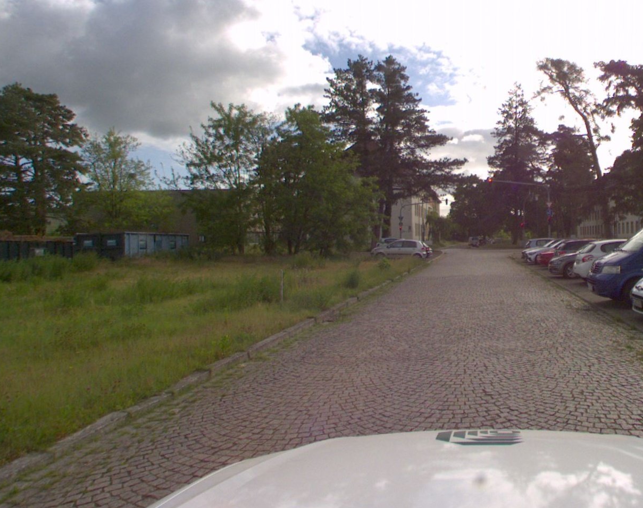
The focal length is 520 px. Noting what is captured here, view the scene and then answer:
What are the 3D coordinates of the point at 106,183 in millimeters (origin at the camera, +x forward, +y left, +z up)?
(65291, 21961, 7771)

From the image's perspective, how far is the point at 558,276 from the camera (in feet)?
61.9

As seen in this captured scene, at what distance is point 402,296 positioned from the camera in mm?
14092

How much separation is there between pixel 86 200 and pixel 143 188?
633 cm

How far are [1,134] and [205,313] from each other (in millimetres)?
63855

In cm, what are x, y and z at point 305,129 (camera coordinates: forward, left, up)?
(3459, 68, 789)

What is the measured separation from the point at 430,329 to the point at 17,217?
6085cm

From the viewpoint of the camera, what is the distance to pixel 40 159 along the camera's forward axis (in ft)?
215

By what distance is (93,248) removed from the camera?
30.5 metres

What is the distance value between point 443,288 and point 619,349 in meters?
8.99

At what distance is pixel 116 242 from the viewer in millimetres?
30153

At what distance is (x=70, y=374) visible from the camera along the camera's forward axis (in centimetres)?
653

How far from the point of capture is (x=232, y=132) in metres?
35.1

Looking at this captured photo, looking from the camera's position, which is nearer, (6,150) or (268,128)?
(268,128)

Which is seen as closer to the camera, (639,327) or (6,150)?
(639,327)

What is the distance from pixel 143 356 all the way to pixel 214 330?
2.47 meters

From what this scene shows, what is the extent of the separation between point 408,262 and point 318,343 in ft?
68.5

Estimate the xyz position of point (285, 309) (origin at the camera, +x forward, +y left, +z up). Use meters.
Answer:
(11.08, 0.57, -1.10)

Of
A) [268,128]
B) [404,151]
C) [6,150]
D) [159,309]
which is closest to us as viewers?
[159,309]

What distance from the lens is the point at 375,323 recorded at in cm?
972

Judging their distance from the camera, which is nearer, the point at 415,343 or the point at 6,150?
the point at 415,343

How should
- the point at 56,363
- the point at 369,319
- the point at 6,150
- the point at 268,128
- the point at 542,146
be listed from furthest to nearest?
the point at 542,146 → the point at 6,150 → the point at 268,128 → the point at 369,319 → the point at 56,363

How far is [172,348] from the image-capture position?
805cm
